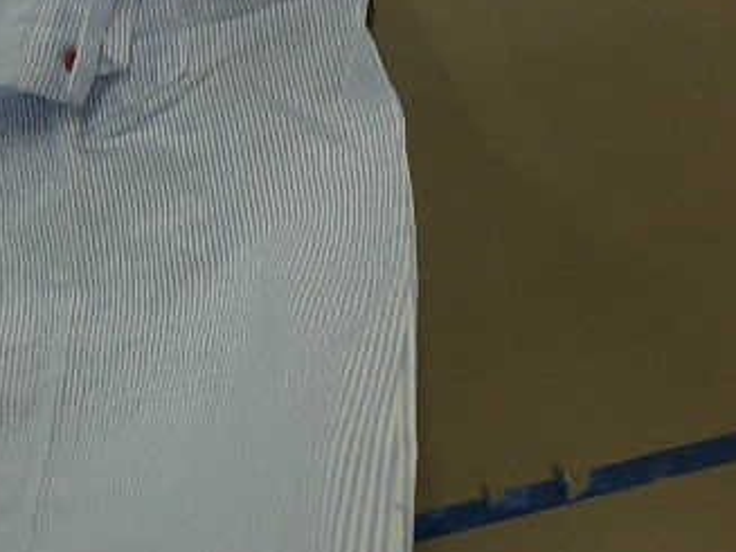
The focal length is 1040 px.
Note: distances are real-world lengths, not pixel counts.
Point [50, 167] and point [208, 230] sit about 0.062 m from each other.
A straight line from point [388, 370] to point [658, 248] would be 0.153 m long.
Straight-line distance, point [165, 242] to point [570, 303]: 0.158 m.
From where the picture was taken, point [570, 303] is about 0.409 m away.
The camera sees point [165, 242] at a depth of 0.360 m.
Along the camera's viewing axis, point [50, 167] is 0.364 m out.
